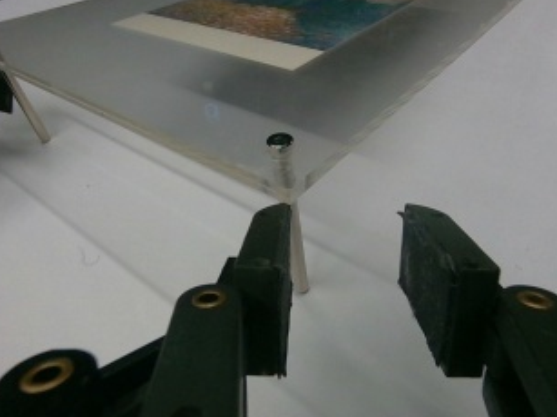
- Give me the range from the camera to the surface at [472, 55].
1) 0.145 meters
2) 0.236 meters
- 2) 0.236 meters
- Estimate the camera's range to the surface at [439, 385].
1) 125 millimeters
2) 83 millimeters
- 1) 125 millimeters
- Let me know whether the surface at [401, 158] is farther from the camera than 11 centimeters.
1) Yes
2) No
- 1) Yes
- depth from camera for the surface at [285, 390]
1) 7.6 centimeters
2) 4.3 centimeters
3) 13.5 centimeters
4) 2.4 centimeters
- 3) 13.5 centimeters
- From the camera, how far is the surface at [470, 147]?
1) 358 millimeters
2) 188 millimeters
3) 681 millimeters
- 2) 188 millimeters
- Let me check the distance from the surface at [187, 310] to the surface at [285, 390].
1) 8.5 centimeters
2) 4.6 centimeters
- 1) 8.5 centimeters
